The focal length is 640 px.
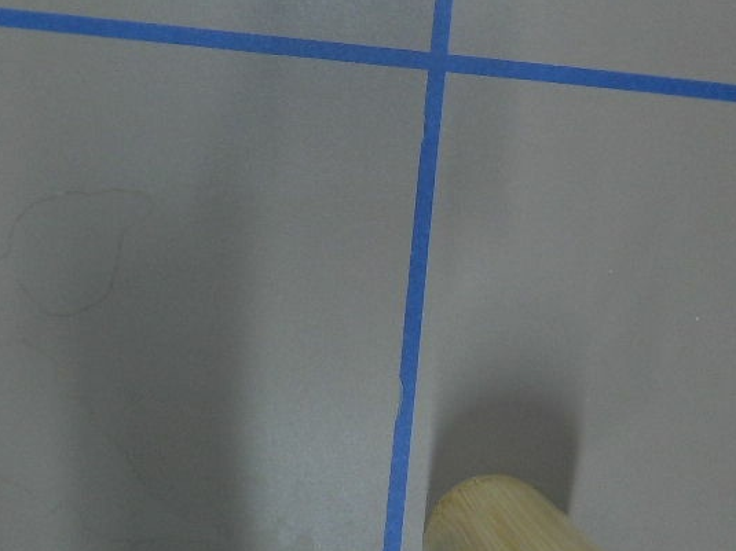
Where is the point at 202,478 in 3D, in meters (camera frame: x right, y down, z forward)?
(-0.093, 0.115, 0.355)

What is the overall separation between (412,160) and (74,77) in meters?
0.193

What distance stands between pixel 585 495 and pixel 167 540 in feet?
0.790

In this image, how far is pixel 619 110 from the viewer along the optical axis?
371 mm

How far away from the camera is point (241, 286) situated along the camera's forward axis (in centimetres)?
35.6

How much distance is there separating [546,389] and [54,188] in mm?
300

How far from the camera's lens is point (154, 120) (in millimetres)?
351

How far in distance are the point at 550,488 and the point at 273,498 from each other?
6.30 inches

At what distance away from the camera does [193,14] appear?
0.352m

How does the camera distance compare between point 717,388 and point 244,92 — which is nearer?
point 244,92

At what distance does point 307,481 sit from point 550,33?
11.45 inches

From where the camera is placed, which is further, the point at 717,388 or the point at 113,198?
the point at 717,388

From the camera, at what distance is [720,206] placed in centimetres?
37.6

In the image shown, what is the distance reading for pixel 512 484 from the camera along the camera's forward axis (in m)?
0.354

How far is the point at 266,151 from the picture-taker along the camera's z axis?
35.6 cm

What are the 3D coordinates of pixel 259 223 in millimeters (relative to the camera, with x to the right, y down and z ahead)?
(-61, -29, 356)

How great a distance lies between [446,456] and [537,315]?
9.7 cm

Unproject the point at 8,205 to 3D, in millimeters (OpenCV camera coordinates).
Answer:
(-199, -39, 345)

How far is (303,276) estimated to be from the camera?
1.176 ft

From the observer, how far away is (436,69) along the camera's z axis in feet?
1.189
